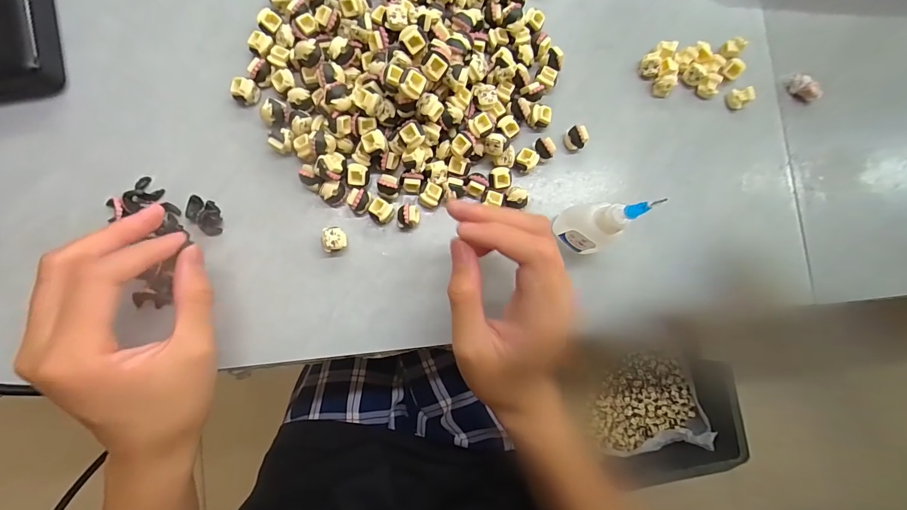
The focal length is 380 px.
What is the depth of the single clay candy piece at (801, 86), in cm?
31.1
